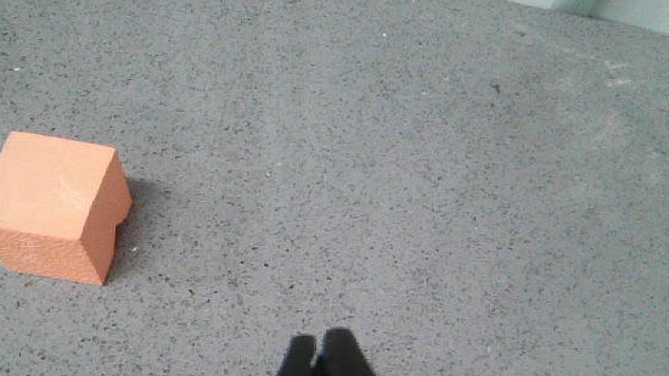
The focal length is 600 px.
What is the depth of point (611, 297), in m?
0.404
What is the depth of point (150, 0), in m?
0.496
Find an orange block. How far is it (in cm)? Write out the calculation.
Pixel: (54, 198)
Edges: (39, 273), (62, 139)
Apparent size = sqrt((62 - 39)^2 + (273 - 139)^2) = 136 px
True size ≈ 8.0 cm
Distance from the camera = focal length * true size / apparent size = 600 * 8.0 / 136 = 35.3 cm
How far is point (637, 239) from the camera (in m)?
0.432
